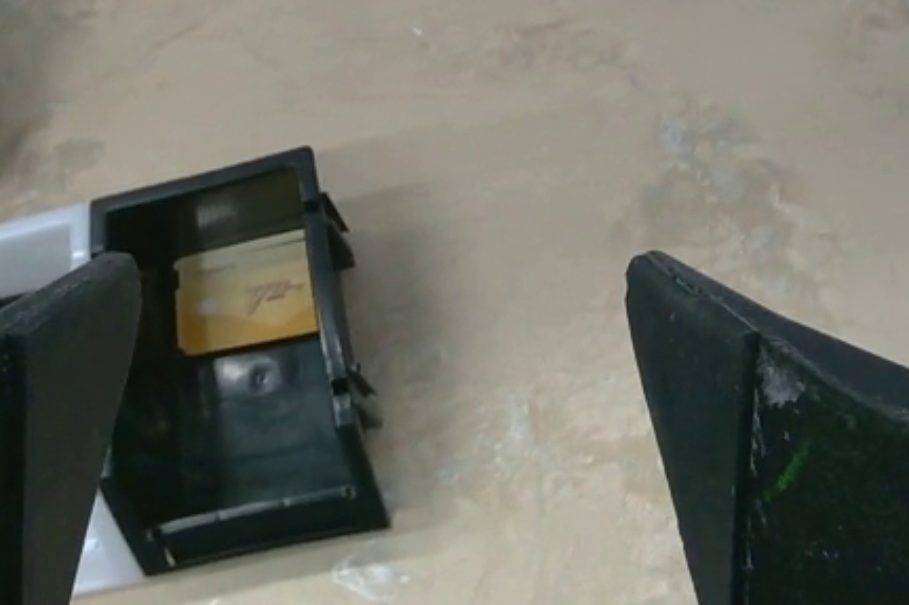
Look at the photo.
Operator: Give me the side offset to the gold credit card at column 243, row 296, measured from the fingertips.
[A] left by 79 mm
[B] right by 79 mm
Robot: A
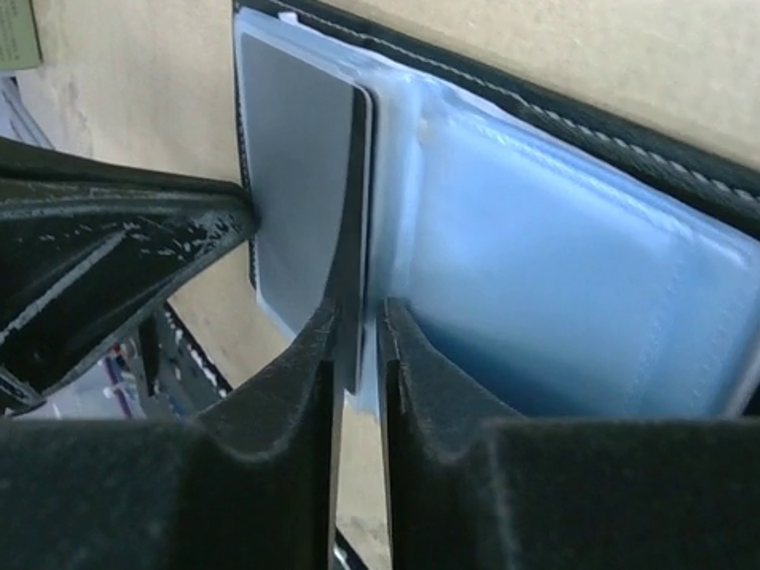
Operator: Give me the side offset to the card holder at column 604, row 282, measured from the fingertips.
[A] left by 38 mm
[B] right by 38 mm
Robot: B
